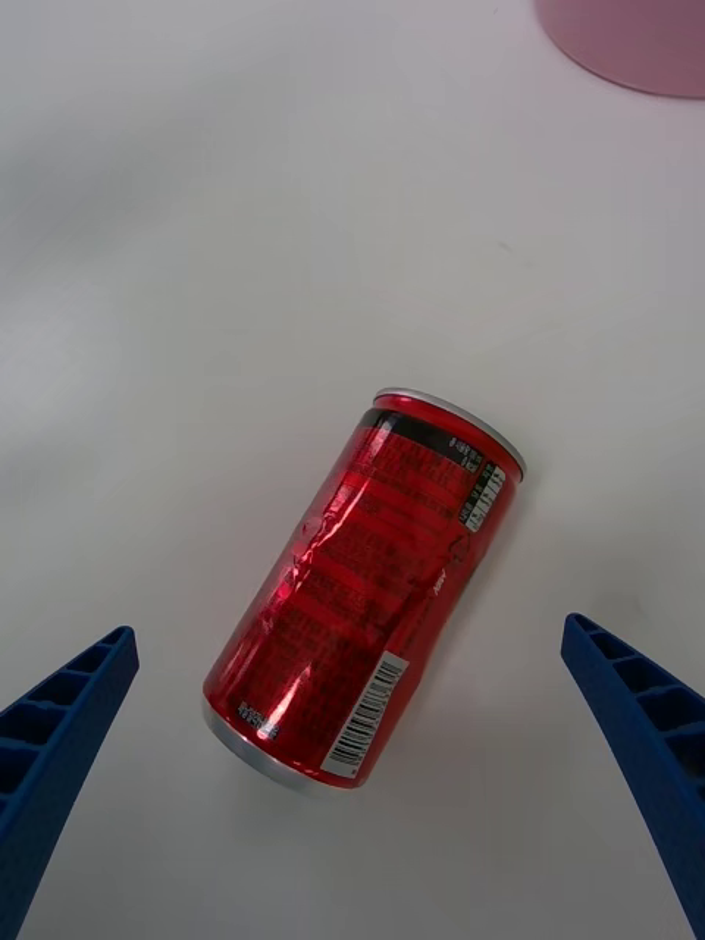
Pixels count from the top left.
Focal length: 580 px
Quick question, how long is the can seen at x=366, y=580? Report lengths in cm.
10.6 cm
What's the minimum gripper opening that fits around the can seen at x=366, y=580? Report lengths in cm.
4.8 cm
How far is the can seen at x=366, y=580 from where the picture was taken? Report lengths in cm.
14.7 cm
